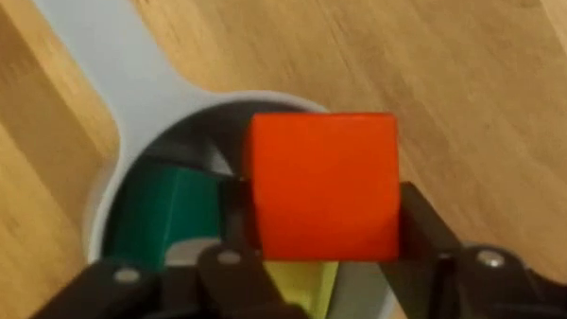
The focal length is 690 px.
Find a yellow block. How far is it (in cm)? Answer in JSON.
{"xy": [305, 284], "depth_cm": 17.8}
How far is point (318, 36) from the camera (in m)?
0.241
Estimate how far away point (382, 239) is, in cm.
15.0
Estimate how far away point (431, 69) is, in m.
0.253
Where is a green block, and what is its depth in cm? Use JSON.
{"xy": [168, 208], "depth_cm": 17.5}
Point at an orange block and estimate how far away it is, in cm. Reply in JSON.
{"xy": [323, 188], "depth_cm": 14.9}
